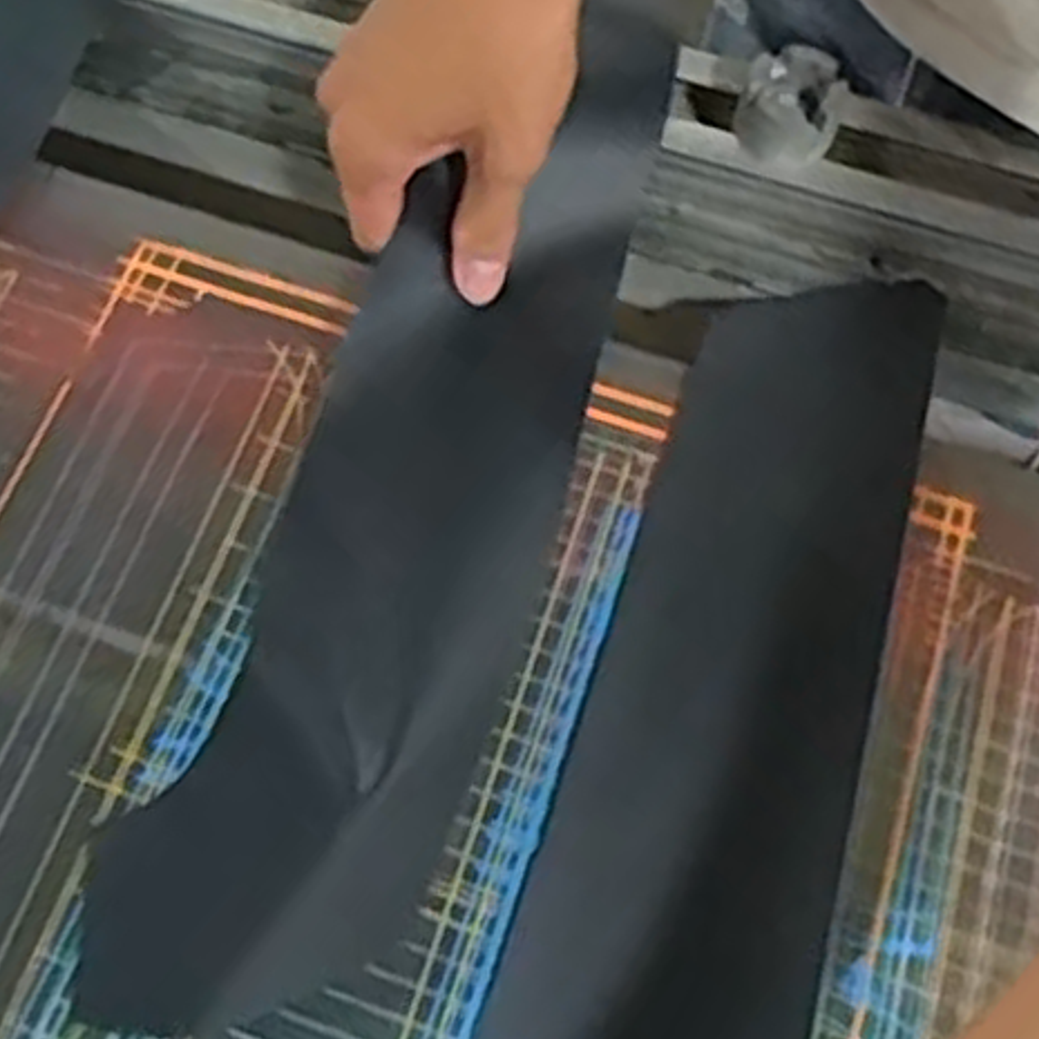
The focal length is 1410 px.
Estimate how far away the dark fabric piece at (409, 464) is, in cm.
47.9
